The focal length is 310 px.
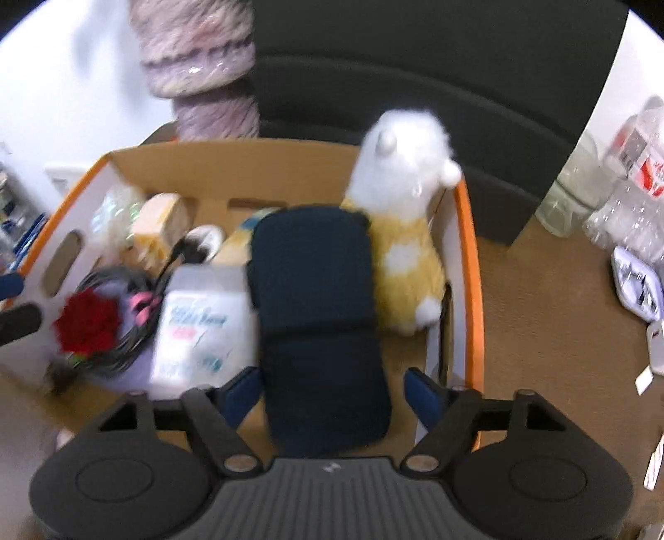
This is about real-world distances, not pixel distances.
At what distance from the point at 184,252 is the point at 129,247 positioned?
0.190ft

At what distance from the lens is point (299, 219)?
6.49 inches

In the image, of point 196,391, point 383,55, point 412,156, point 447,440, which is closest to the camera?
point 447,440

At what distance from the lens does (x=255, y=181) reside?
23.6cm

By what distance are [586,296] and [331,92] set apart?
0.974ft

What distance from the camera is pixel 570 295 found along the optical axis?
0.230 meters

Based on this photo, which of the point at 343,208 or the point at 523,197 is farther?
the point at 523,197

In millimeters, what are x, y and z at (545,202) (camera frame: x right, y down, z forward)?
(223, -103, 257)

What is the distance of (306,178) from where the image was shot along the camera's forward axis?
0.227m

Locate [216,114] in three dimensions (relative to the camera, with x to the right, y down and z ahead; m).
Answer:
(-0.118, -0.185, 0.251)

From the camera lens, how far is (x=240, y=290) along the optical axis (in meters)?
0.172

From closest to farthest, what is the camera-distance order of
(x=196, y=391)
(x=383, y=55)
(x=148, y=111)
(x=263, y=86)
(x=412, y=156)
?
(x=196, y=391) < (x=412, y=156) < (x=383, y=55) < (x=263, y=86) < (x=148, y=111)

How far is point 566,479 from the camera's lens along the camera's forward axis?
4.0 centimetres

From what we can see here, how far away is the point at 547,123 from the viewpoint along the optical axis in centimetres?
14.6

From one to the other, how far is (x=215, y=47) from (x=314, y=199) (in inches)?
6.61

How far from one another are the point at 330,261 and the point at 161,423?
113mm

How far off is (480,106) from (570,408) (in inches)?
9.30

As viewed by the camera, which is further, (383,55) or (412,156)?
(383,55)

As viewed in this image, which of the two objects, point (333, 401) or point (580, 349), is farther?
point (580, 349)

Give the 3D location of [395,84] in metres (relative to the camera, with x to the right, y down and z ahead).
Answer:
(0.044, -0.154, 0.178)

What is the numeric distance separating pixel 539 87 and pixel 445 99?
69 millimetres

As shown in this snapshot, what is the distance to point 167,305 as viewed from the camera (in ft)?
0.543

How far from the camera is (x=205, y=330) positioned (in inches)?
6.30
